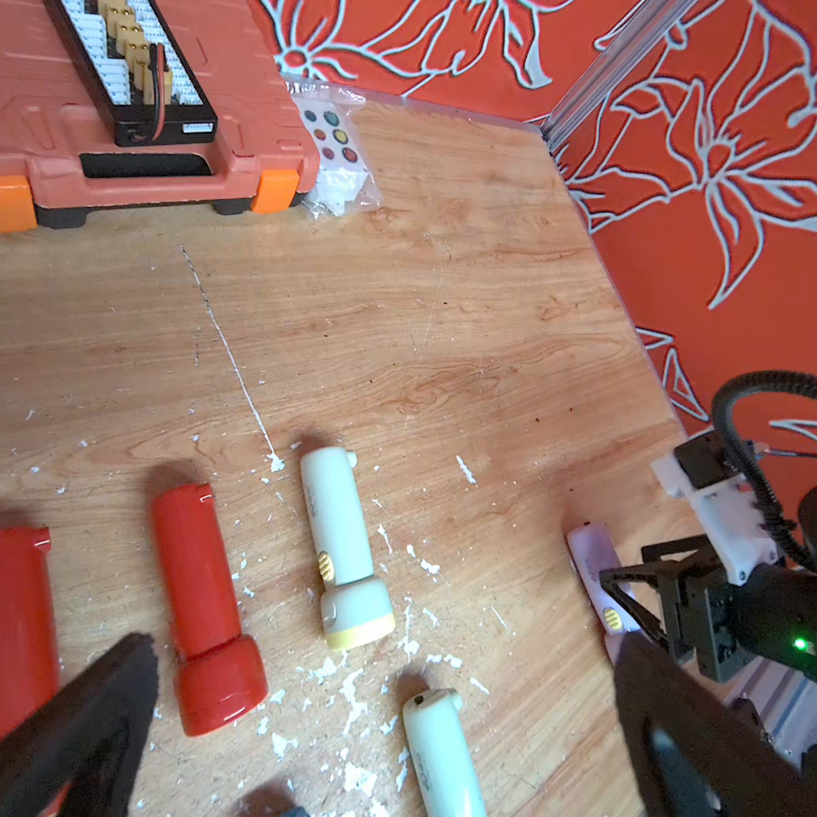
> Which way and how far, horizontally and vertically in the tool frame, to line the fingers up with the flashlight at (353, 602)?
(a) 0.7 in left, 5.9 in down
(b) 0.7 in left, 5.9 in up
a
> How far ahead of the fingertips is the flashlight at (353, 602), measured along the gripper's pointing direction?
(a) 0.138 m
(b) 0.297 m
a
